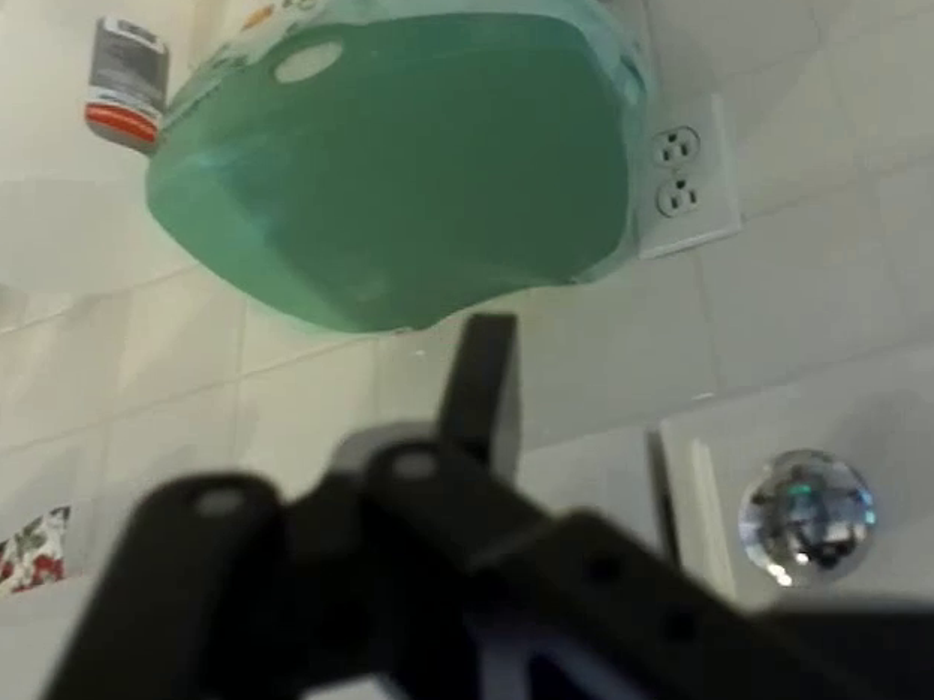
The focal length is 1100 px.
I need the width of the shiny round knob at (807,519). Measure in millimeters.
28

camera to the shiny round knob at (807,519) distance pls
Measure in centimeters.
25.0

